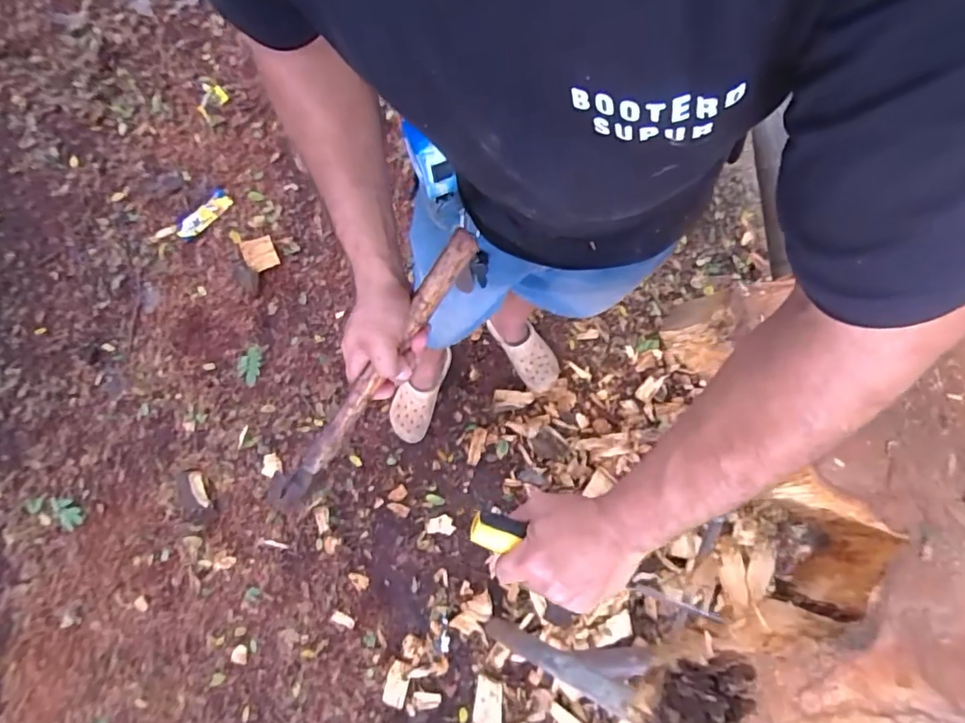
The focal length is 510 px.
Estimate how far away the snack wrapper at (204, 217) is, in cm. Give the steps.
Opposite edges: (179, 237), (228, 194)
True span ~ 19.5 cm
Span in pixels = sqrt((228 - 179)**2 + (237 - 194)**2) = 65 px
Depth = focal length * true span / span in pixels = 510 * 19.5 / 65 = 153.0 cm
